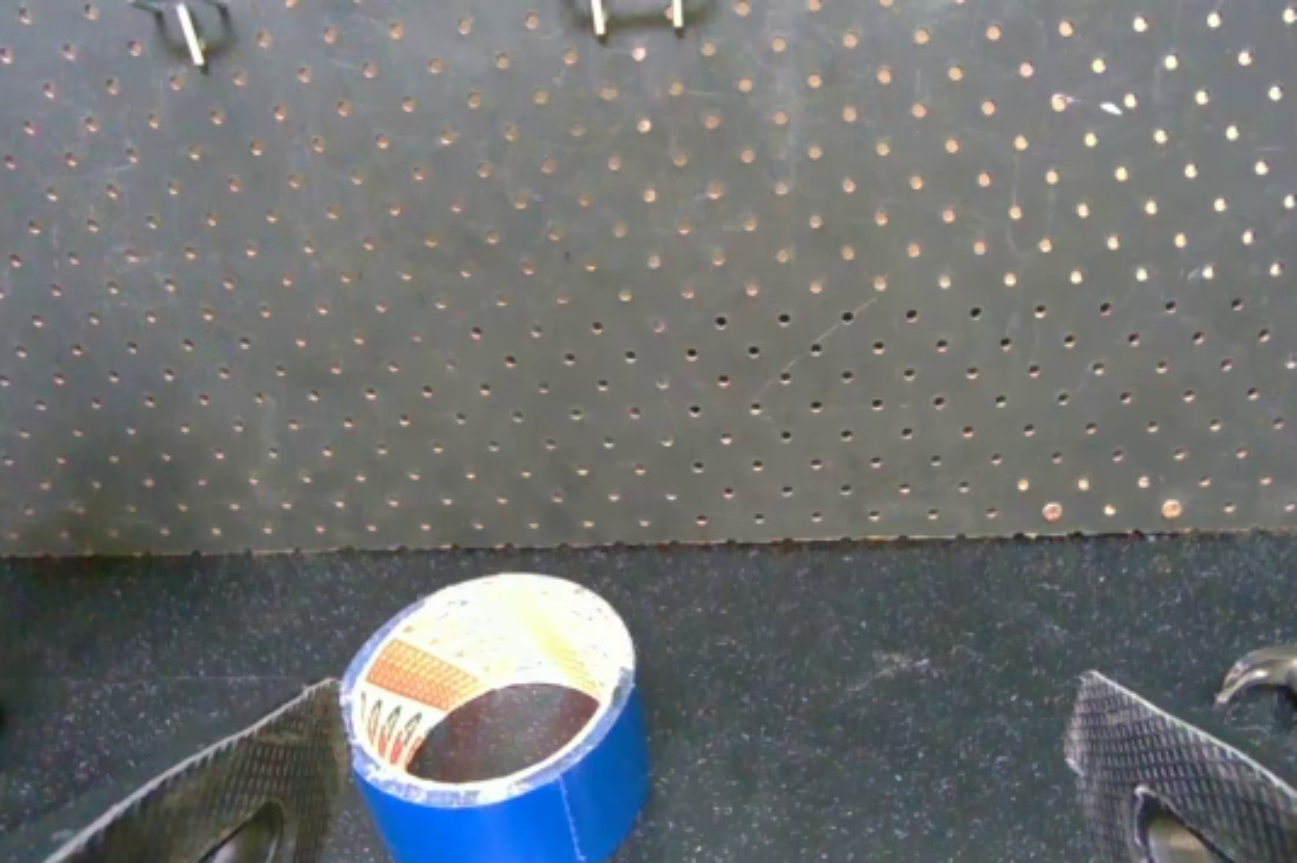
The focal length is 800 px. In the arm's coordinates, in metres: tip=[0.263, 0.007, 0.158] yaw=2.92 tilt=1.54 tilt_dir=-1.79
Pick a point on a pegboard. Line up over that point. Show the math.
Pegboard: pixel (818, 267)
Where the gripper would land: below the image
Error right in the image ≈ 0.038 m
Error up in the image ≈ 0.239 m
Image right, in the arm's axes = (cos(yaw), sin(yaw)) = (cos(2.92), sin(2.92)) = (-0.976, 0.220)
Image up, in the arm's axes = (-sin(yaw), cos(yaw)) = (-0.220, -0.976)
Move = error right × image right + error up × image up = 0.038 × (-0.976, 0.220) + 0.239 × (-0.220, -0.976) = (-0.090, -0.225) m
Target = tip + move = (0.263, 0.007) + (-0.090, -0.225) = (0.173, -0.218) m
Length of the move = √((-0.090)² + (-0.225)²) = 0.242 m
Lined up before the move (within 0.02 m)? 0.242 ≥ 0.02, so no
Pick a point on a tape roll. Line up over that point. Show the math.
Tape roll: pixel (452, 677)
Where the gripper would land: below the image
Error right in the image ≈ -0.103 m
Error up in the image ≈ 0.134 m
Image right, in the arm's axes = (cos(yaw), sin(yaw)) = (cos(2.92), sin(2.92)) = (-0.976, 0.220)
Image up, in the arm's axes = (-sin(yaw), cos(yaw)) = (-0.220, -0.976)
Move = error right × image right + error up × image up = -0.103 × (-0.976, 0.220) + 0.134 × (-0.220, -0.976) = (0.071, -0.153) m
Target = tip + move = (0.263, 0.007) + (0.071, -0.153) = (0.334, -0.146) m
Length of the move = √(0.071² + (-0.153)²) = 0.169 m
Lined up before the move (within 0.02 m)? 0.169 ≥ 0.02, so no
